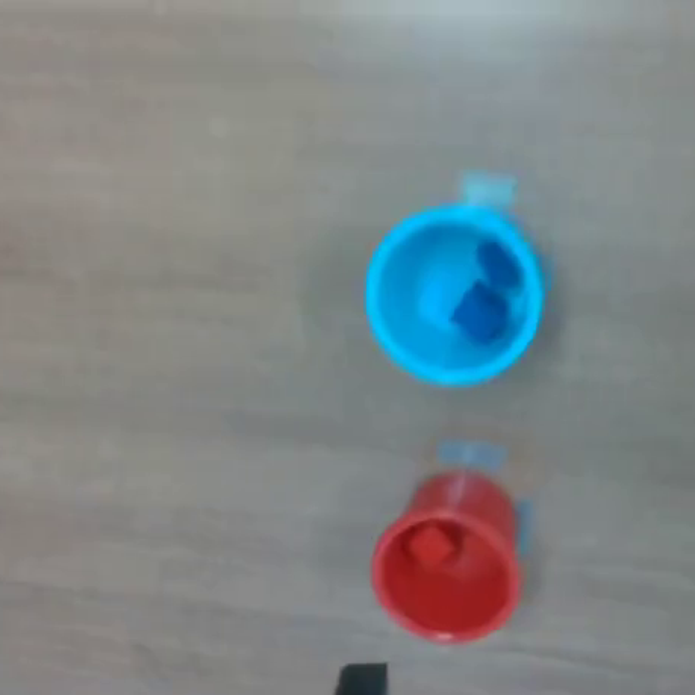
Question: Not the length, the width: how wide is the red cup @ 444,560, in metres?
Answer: Around 0.090 m

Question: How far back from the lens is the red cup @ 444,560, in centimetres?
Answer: Around 65.3 cm

